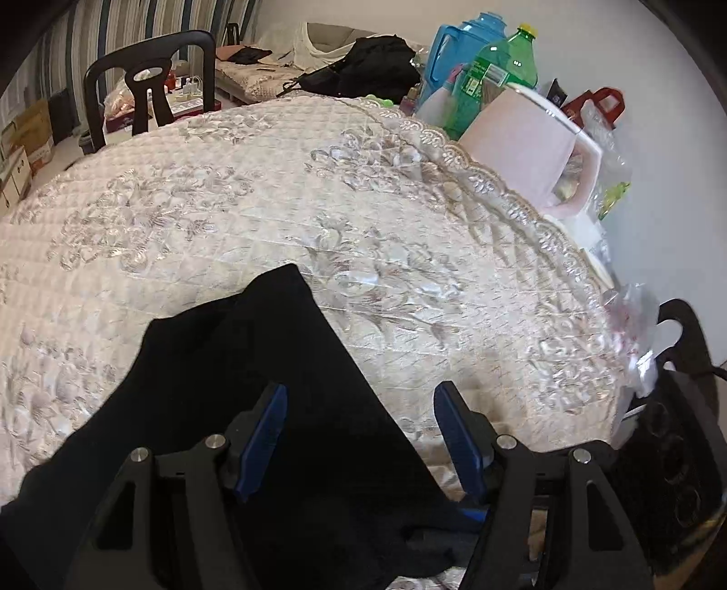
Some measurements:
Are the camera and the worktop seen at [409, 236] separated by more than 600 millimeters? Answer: No.
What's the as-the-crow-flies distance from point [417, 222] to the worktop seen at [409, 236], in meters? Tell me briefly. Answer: A string stretched from point [417, 222] to the worktop seen at [409, 236] would measure 0.03 meters.
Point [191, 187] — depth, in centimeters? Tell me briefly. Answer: Point [191, 187] is at a depth of 25 centimeters.
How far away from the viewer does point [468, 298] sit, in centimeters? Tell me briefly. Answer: Looking through the camera, point [468, 298] is about 27 centimeters away.
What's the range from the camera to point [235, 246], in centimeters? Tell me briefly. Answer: In camera coordinates, point [235, 246] has a depth of 23 centimeters.
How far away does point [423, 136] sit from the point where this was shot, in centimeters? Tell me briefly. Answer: Looking through the camera, point [423, 136] is about 33 centimeters away.
